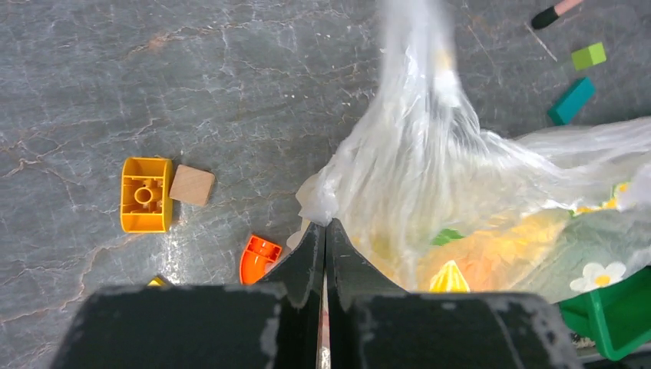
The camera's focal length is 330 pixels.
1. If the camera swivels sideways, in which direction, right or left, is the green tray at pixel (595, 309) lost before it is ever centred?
Left.
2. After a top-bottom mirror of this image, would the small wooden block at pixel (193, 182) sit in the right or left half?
Left.
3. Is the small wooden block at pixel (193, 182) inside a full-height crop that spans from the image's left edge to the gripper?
Yes.
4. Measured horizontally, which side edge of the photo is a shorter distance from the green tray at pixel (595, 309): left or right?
Right.
